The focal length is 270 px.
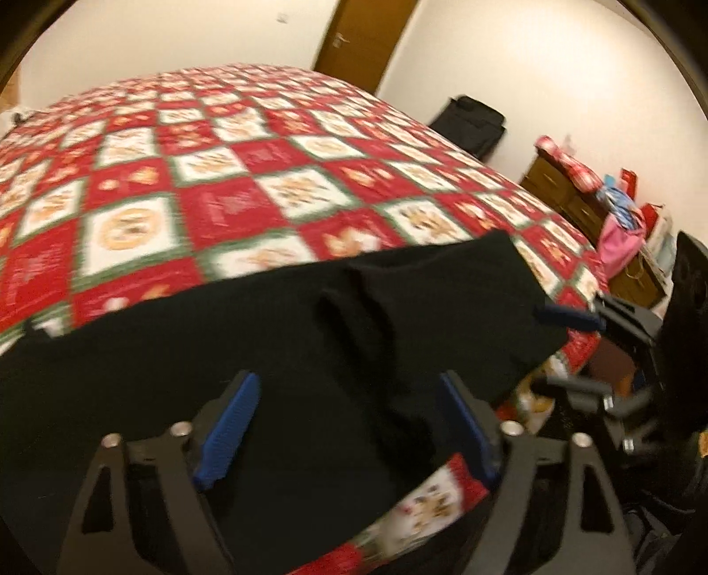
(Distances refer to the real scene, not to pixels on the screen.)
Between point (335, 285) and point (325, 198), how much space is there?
5.15 inches

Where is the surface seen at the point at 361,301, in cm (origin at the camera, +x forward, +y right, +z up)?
(16.0, 0.9, 0.0)

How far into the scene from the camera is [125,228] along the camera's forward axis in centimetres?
15.2

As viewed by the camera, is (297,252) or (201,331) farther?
(297,252)

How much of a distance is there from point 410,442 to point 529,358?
131mm

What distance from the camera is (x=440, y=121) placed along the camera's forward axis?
1.898 meters

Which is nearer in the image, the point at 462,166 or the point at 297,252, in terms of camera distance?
the point at 297,252

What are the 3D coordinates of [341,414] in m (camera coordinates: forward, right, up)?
(0.131, -0.002, -0.058)

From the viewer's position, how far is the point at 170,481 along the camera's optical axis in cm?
4.4

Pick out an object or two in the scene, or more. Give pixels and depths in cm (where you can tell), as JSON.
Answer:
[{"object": "brown door", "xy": [358, 35]}, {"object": "black pants", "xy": [275, 336], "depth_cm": 13.6}, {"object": "bed", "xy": [212, 167], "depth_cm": 24.2}, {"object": "wooden dresser", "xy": [571, 194]}]

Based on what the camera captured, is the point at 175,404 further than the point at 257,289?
No

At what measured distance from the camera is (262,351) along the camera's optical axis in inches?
5.11

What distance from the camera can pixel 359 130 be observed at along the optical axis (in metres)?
0.456

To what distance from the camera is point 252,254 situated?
0.599 ft

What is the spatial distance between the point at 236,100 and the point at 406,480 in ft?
2.150

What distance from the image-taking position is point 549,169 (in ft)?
3.676

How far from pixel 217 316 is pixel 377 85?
10.622 feet

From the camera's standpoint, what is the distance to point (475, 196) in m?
0.349
